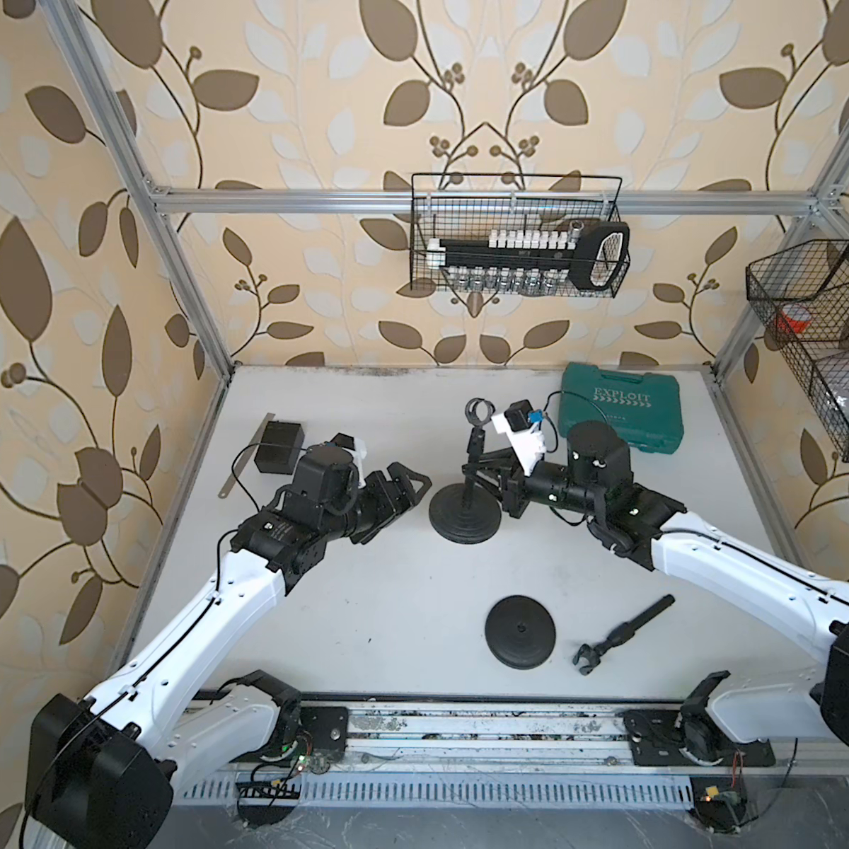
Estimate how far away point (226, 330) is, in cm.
118.7
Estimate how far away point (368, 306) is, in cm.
113.0
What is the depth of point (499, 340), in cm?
121.3
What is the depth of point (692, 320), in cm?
116.3
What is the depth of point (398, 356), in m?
1.240
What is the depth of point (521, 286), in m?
0.900
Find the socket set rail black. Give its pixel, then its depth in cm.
(505, 260), 86.0 cm
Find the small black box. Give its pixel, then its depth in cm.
(279, 438), 106.1 cm
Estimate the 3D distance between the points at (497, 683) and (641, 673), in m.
0.225
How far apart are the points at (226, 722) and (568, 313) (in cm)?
95.1
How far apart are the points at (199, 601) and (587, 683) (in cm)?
59.9
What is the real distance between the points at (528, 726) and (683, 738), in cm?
21.5
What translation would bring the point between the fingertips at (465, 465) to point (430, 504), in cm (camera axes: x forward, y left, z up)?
5.4, 5.2, -6.5
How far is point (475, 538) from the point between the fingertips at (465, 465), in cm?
10.8
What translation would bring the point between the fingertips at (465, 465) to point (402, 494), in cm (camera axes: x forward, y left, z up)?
-6.0, 8.6, -3.3
